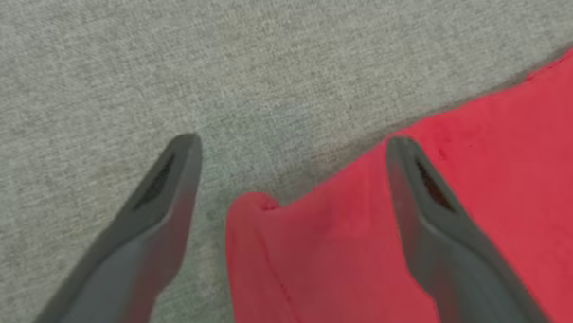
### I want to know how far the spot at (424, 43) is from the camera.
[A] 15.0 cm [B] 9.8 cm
A

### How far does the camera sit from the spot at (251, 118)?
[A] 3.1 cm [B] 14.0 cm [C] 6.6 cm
B

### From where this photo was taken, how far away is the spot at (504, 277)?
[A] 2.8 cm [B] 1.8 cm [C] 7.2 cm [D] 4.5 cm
C

